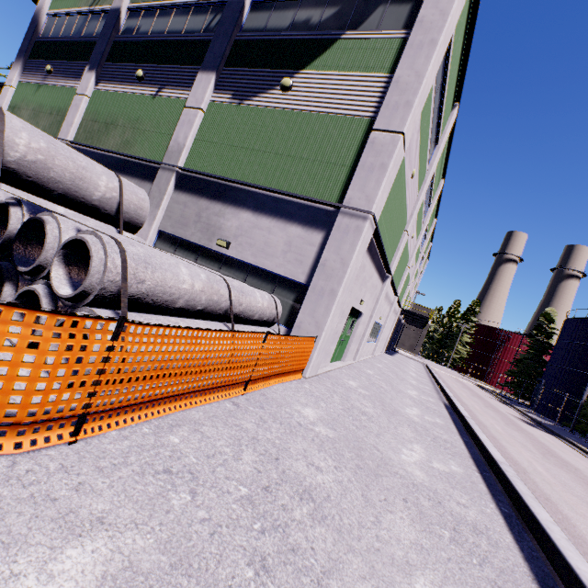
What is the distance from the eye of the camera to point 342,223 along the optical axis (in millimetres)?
8703

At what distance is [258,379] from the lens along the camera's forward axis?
19.5ft

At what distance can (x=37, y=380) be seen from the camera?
7.70 feet

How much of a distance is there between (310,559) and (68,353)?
2865 millimetres

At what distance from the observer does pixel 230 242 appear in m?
10.2

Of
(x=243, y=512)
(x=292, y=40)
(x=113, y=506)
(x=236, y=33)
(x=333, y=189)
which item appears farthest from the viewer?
(x=236, y=33)

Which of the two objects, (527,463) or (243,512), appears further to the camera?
(527,463)

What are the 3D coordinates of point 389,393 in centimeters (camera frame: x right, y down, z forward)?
(387, 406, 1196)

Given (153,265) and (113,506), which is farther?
(153,265)

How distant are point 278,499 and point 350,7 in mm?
14175

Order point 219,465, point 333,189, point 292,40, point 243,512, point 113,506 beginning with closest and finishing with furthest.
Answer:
1. point 113,506
2. point 243,512
3. point 219,465
4. point 333,189
5. point 292,40

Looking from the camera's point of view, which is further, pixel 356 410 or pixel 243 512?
pixel 356 410

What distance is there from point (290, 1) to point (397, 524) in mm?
16112

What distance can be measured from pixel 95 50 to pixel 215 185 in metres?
12.0

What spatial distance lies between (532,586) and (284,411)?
13.4 ft

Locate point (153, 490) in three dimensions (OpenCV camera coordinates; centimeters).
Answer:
(-125, 175, 262)

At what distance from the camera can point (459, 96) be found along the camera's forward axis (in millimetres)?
15453

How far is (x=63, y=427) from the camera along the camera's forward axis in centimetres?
268

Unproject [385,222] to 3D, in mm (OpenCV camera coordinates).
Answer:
(3508, -2732, 11281)

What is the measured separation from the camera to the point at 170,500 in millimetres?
2594

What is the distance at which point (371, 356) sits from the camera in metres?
21.8

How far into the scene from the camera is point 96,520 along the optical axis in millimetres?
2168

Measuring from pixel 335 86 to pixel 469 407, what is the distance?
57.6 feet
